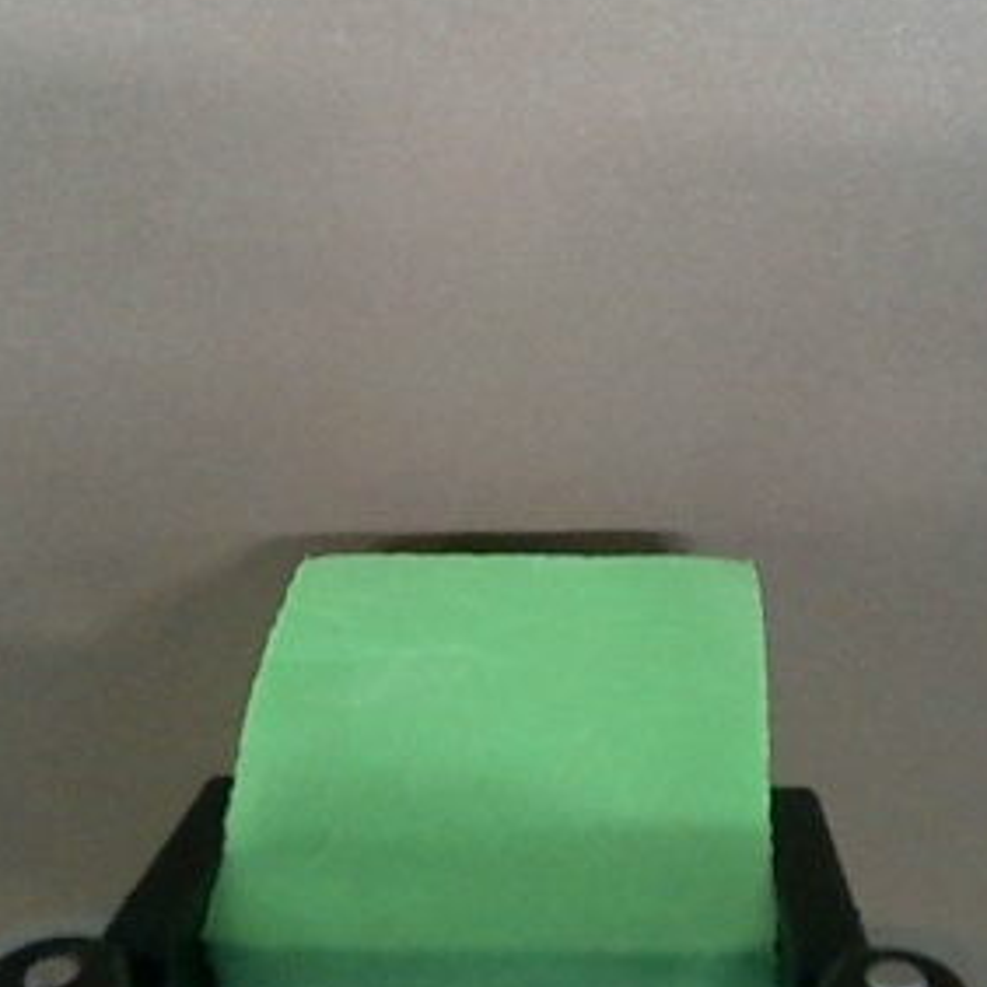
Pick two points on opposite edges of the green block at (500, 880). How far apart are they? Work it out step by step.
Physical size ≈ 5.2 cm
Edge pixels: (222, 880), (768, 880)
Size in the image = 768 - 222 = 546 px
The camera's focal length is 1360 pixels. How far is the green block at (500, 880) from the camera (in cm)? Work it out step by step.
Distance = focal length * physical size / size in the image = 1360 * 5.2 / 546 = 13.0 cm
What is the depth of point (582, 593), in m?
0.161
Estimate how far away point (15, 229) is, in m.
0.170
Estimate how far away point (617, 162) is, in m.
0.175
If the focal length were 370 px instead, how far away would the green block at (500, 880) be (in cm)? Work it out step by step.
Distance = focal length * physical size / size in the image = 370 * 5.2 / 546 = 3.5 cm
